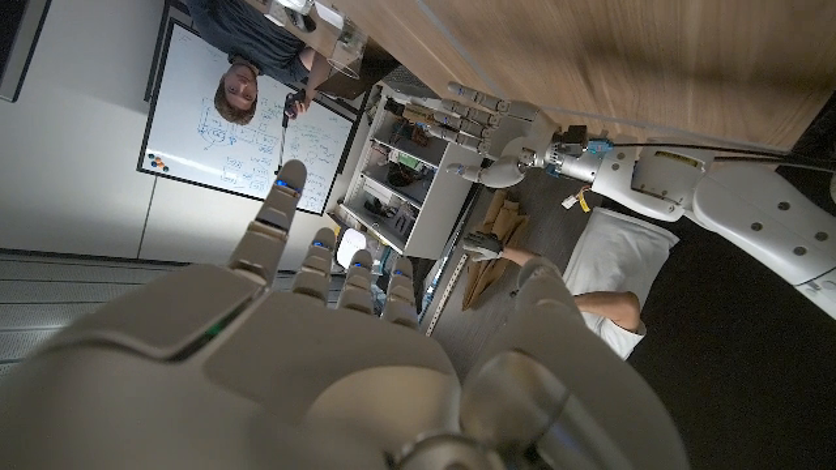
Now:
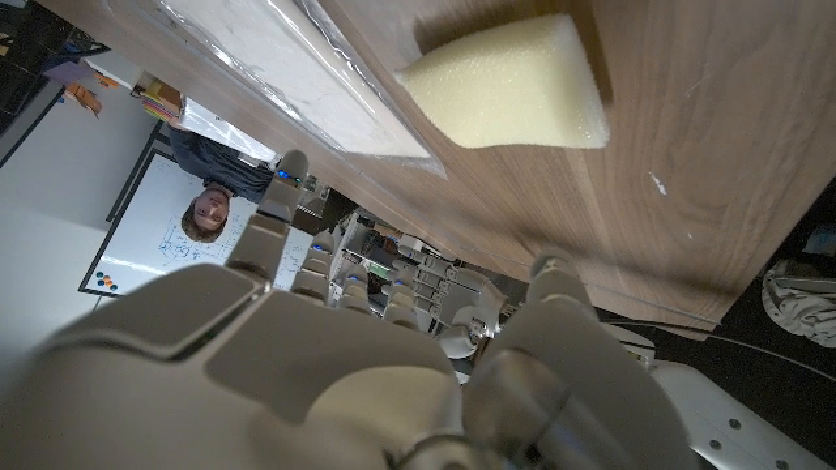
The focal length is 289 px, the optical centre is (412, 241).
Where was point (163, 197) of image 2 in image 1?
[192, 76]
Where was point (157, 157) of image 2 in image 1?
[177, 28]
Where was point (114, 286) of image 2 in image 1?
[166, 167]
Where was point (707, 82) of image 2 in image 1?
out of view
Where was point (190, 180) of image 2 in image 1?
[214, 57]
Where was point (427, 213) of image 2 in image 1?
[478, 49]
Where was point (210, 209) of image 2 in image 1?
[240, 86]
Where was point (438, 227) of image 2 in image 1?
[484, 74]
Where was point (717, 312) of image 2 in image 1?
[794, 131]
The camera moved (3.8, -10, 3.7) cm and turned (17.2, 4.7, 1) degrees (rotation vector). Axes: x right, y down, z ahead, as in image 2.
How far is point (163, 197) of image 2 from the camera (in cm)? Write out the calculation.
In image 1: (192, 76)
Lens distortion: small, but non-square pixels can throw off triangulation
Estimated depth ≈ 166.9 cm
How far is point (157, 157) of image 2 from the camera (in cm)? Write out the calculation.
In image 1: (177, 28)
Lens distortion: small, but non-square pixels can throw off triangulation
Estimated depth ≈ 161.7 cm
